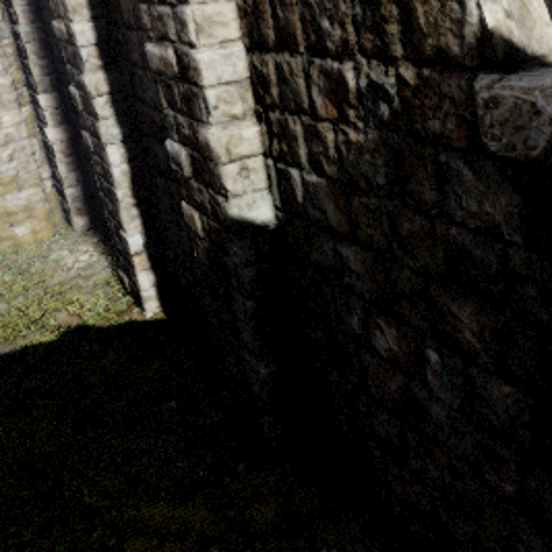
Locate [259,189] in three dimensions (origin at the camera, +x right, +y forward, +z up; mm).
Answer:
(-124, 6031, 796)

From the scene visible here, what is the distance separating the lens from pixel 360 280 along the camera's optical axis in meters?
5.12

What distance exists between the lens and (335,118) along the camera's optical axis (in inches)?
182

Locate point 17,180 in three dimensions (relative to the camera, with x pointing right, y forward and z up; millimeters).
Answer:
(-5063, 14318, 2000)

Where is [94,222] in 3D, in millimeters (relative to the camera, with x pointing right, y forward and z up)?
(-3758, 15020, 1228)

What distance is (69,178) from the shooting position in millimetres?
14490

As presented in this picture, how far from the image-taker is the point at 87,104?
970 centimetres

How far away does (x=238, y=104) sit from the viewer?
5.69m

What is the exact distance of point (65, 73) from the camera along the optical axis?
12701mm

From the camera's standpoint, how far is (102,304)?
11.5 meters

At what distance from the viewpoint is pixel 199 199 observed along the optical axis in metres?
6.64

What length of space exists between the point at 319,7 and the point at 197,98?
176cm

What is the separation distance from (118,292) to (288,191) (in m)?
6.57

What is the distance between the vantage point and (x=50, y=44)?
13086mm
